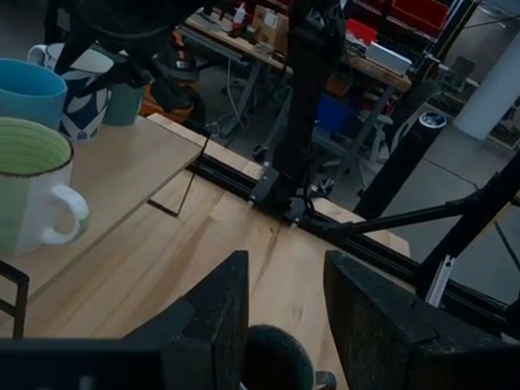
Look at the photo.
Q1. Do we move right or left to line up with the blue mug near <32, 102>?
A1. left

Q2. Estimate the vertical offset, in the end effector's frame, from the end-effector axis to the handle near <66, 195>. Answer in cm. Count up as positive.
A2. -3.9

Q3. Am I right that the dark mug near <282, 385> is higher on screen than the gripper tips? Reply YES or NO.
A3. NO

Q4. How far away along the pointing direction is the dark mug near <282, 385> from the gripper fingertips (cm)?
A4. 24.8

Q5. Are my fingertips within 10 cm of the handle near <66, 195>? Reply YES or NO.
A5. NO

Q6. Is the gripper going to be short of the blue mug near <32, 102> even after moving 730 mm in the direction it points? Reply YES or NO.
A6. NO

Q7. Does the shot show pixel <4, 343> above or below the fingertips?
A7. below

